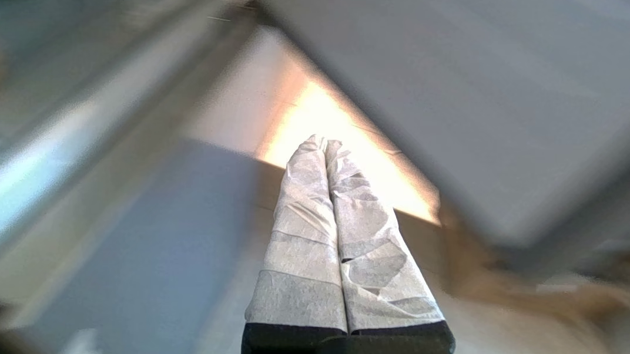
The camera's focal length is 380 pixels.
(1) Which has the larger depth value, the spot at pixel (3, 83) or the spot at pixel (121, 350)? Answer in a sentence.
Solution: When the spot at pixel (3, 83) and the spot at pixel (121, 350) are compared by camera distance, the farther is the spot at pixel (121, 350).
(2) So how far away from us is the spot at pixel (133, 220) in this picture? Answer in a sentence.
Solution: Seen from the camera, the spot at pixel (133, 220) lies at a depth of 46.6 cm.
(3) Say which is more distant from the camera: the spot at pixel (20, 103) or the spot at pixel (133, 266). Answer in a sentence.
Solution: Ranking the spot at pixel (20, 103) and the spot at pixel (133, 266) by depth, the farther comes out as the spot at pixel (133, 266).
